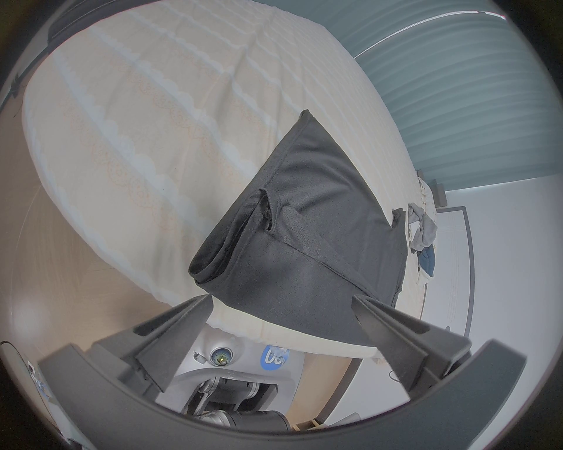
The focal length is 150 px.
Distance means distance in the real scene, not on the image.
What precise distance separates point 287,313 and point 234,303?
0.066 m

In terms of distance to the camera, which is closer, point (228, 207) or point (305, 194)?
point (228, 207)

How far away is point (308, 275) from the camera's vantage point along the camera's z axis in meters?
0.180

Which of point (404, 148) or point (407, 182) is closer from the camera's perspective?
point (407, 182)

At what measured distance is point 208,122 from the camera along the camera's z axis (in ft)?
0.425

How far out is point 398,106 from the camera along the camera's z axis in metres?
0.891

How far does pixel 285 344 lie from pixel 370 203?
1.039ft

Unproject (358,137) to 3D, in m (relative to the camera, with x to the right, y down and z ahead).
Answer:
(0.202, -0.225, 0.333)

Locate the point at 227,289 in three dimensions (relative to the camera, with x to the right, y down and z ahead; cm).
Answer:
(-4.7, 5.7, 12.4)

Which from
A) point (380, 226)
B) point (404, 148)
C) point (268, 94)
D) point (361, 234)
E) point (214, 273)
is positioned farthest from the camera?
point (404, 148)

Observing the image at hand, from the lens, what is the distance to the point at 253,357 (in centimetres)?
29.3

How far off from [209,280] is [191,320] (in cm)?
4.6

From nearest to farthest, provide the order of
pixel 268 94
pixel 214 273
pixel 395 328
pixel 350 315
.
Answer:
pixel 395 328 → pixel 214 273 → pixel 268 94 → pixel 350 315

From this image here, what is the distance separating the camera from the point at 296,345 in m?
0.180

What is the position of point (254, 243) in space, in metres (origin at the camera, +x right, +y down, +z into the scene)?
(-0.025, 0.018, 0.144)

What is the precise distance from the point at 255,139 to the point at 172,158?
3.75 inches

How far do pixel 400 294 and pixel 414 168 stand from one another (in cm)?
123.3

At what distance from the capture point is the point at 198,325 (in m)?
0.072

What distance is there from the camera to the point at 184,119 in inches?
4.56

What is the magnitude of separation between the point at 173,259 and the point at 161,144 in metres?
0.102

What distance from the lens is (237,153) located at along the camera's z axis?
150 mm

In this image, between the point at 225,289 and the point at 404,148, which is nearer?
the point at 225,289

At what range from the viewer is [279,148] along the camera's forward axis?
17.9 cm
